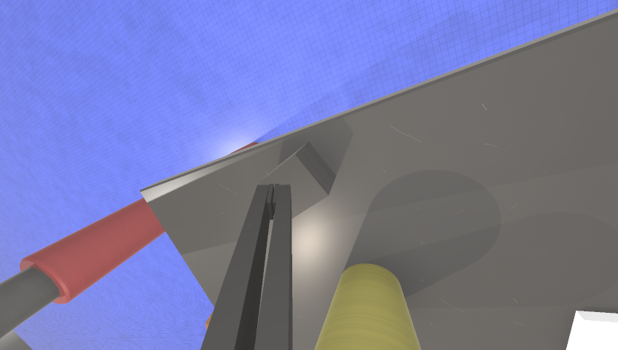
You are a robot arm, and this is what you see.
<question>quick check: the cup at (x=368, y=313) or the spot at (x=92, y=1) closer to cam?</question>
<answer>the cup at (x=368, y=313)</answer>
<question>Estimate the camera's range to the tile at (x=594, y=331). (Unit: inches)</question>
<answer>approximately 6.4 in</answer>
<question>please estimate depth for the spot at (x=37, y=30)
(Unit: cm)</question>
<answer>approximately 100.7 cm</answer>
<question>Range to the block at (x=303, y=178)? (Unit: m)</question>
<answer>approximately 0.146 m</answer>
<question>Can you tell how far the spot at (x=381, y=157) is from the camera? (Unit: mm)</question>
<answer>approximately 162 mm</answer>
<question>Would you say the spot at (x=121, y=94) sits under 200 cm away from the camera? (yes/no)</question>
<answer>yes</answer>
